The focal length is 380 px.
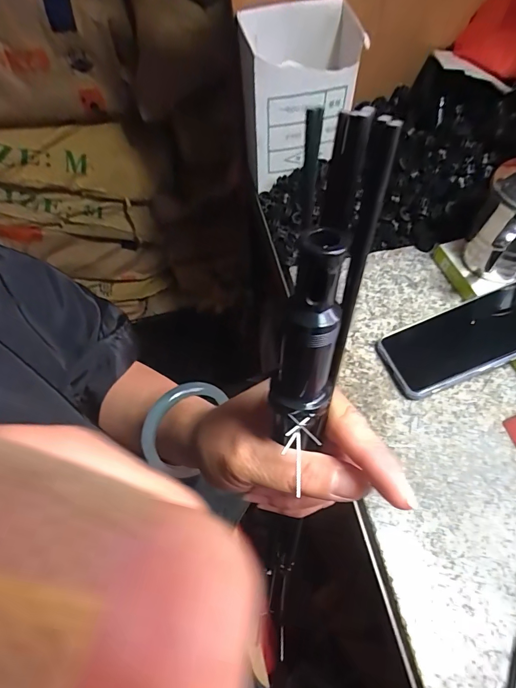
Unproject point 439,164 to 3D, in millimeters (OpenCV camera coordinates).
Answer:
(221, -189, 506)

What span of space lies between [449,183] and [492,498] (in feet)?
1.216

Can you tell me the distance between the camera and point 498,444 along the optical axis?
317mm

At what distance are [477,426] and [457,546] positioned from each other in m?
0.114

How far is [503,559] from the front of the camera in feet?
0.838

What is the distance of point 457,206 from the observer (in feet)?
1.546

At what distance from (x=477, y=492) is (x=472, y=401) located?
0.291ft

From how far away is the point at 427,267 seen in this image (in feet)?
1.524

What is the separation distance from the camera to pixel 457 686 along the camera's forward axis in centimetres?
20.4

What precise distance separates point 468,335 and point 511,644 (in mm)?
320

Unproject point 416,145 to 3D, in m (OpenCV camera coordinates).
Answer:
(0.203, -0.220, 0.538)

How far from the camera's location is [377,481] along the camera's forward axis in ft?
0.440

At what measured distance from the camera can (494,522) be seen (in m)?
0.274

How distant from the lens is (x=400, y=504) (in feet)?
0.425

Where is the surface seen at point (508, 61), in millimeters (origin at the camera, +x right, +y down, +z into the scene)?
(294, -298, 520)

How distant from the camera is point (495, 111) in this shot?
49.7 cm

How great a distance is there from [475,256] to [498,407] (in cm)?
16.6
